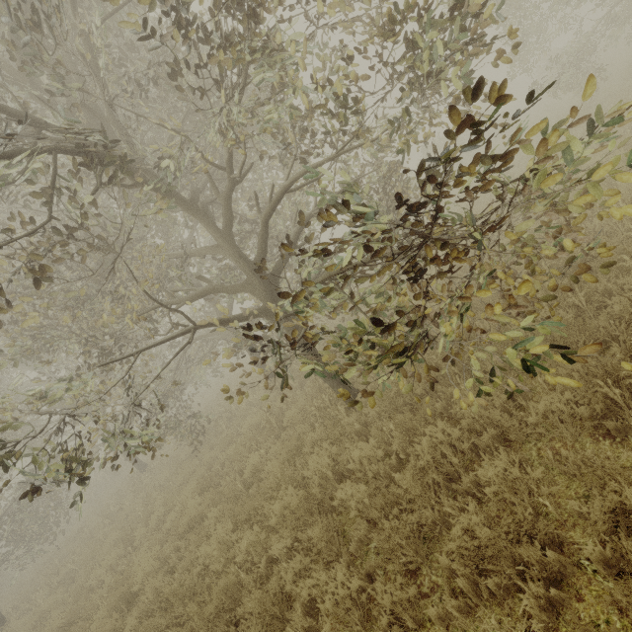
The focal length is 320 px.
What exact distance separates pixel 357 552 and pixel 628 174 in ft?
15.5

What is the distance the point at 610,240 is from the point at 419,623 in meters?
5.90

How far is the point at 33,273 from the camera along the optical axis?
3398 mm

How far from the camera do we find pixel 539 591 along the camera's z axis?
2.47m

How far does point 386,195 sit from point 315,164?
337cm

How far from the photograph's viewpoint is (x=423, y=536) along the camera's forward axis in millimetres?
3734

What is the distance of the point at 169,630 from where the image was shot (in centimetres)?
511

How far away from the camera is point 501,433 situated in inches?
162

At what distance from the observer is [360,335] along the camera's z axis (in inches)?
139

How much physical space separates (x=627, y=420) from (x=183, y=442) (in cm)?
1510

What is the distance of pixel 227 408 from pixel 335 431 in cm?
902

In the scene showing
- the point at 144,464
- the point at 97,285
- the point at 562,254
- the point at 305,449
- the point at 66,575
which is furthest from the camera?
the point at 144,464

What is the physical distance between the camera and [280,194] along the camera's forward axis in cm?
523

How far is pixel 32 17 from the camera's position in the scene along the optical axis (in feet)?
12.2

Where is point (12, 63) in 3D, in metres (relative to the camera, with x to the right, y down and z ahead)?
(-7.51, -6.24, 7.82)

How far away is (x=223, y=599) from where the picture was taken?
174 inches

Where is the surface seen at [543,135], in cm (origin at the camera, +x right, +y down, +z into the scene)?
(164, -130, 228)

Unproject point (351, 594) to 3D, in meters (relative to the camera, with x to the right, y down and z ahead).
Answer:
(0.39, 3.12, 3.53)

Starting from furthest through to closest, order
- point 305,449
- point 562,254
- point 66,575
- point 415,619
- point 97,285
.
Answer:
point 66,575
point 97,285
point 305,449
point 415,619
point 562,254

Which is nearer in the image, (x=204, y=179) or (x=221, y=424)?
(x=204, y=179)

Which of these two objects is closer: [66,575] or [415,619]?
[415,619]

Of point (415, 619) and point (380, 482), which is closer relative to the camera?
point (415, 619)

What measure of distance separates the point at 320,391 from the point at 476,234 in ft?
22.9
